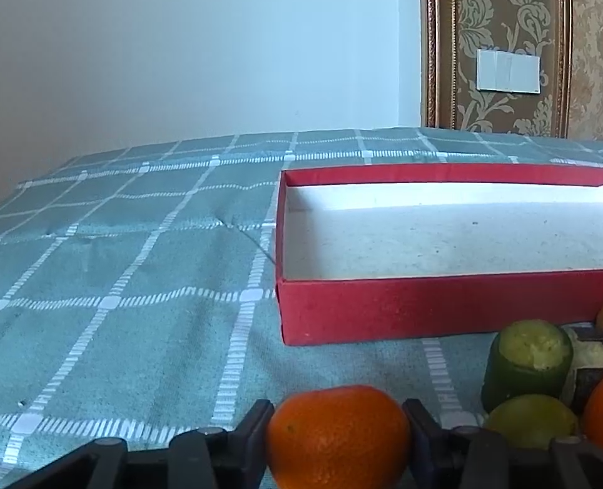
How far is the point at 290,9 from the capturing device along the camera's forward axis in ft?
2.742

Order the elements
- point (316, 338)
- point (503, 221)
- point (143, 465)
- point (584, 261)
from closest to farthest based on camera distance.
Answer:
point (143, 465), point (316, 338), point (584, 261), point (503, 221)

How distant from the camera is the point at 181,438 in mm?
94

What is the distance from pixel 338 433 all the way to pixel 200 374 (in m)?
0.101

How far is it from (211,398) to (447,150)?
475 mm

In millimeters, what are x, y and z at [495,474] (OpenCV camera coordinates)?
(36, 42, 73)

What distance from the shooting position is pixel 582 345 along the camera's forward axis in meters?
0.147

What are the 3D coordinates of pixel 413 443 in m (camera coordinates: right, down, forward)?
(0.030, 0.053, 0.115)

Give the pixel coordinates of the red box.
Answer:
(509, 311)

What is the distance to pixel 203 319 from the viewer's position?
9.26 inches

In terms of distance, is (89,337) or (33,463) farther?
(89,337)

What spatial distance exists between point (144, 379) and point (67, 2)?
0.846 meters

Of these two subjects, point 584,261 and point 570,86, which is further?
point 570,86

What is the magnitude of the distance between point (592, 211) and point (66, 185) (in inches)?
22.76

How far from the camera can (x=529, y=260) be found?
0.273 m

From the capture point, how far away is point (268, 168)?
1.659ft

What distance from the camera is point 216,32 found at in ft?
2.704

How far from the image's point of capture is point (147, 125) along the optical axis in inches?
33.84
